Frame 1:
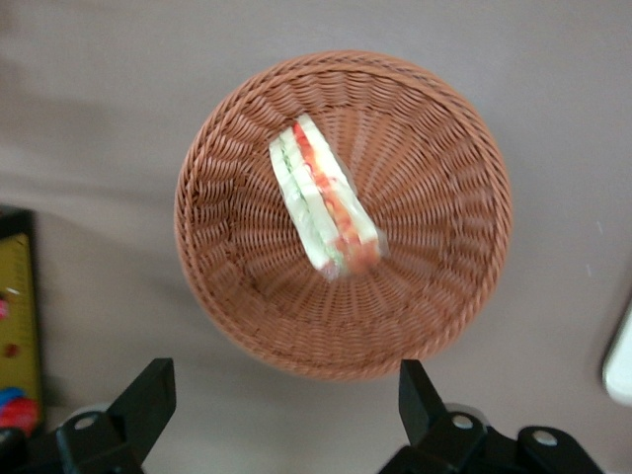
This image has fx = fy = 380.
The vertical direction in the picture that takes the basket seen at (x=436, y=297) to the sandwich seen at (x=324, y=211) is up.
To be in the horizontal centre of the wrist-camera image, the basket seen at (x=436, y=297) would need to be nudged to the left.
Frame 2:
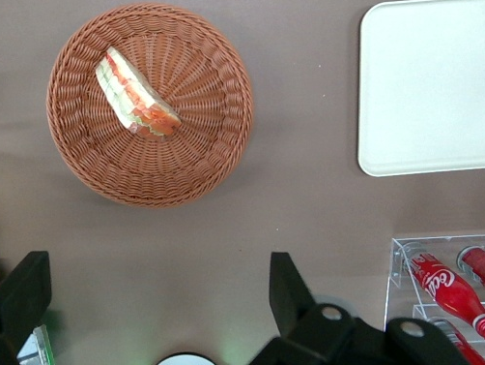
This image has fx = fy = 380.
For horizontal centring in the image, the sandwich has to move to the right.
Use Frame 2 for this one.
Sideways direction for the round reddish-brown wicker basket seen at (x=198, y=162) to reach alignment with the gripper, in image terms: left.
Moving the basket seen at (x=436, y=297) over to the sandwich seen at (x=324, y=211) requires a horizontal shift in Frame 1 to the left.
